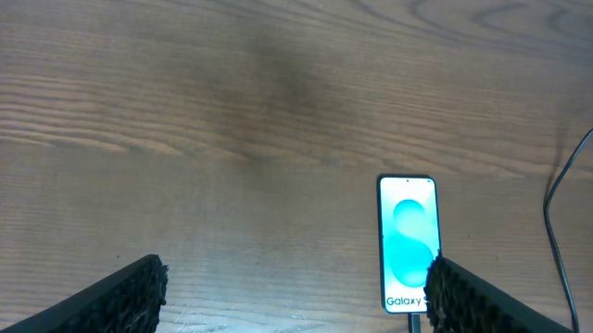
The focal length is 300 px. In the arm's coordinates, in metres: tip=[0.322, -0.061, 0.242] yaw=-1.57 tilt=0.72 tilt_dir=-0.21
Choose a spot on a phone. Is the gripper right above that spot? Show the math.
Phone: at (406, 191)
Going straight down, the gripper lands at: (257, 250)
Error right in the image ≈ 0.176 m
Error up in the image ≈ 0.070 m
Image right, in the arm's axes = (cos(yaw), sin(yaw)) = (cos(-1.57), sin(-1.57)) = (0.001, -1.000)
Image up, in the arm's axes = (-sin(yaw), cos(yaw)) = (1.000, 0.001)
Move = error right × image right + error up × image up = 0.176 × (0.001, -1.000) + 0.070 × (1.000, 0.001) = (0.070, -0.176) m
Target = tip + move = (0.322, -0.061) + (0.070, -0.176) = (0.392, -0.237) m
Distance to move = √(0.070² + (-0.176)²) = 0.189 m
Lined up (within 0.02 m)? 0.189 ≥ 0.02, so no
